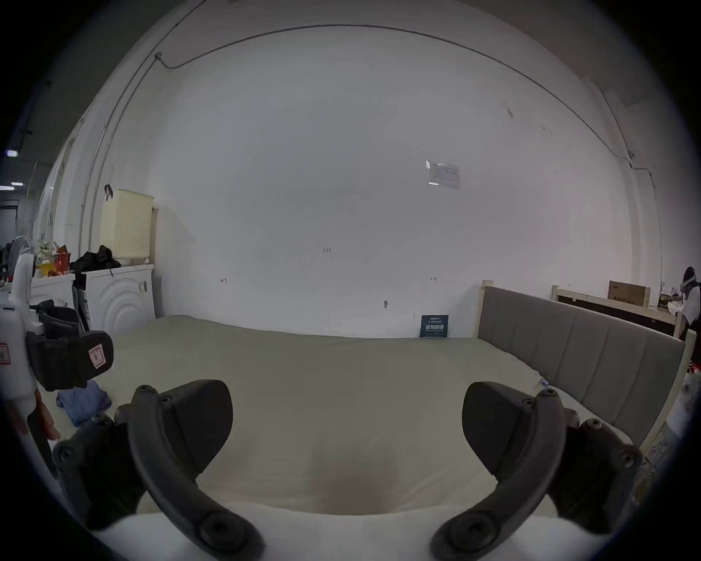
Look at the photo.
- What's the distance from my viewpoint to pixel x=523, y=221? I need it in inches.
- 43.7 inches.
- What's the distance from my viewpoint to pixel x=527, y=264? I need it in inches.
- 45.0 inches.
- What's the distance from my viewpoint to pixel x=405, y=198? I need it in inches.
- 43.1 inches.
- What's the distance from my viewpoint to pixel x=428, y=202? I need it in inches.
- 43.3 inches.
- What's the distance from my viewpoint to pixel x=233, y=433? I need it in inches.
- 13.9 inches.
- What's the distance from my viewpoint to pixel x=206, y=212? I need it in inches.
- 42.5 inches.
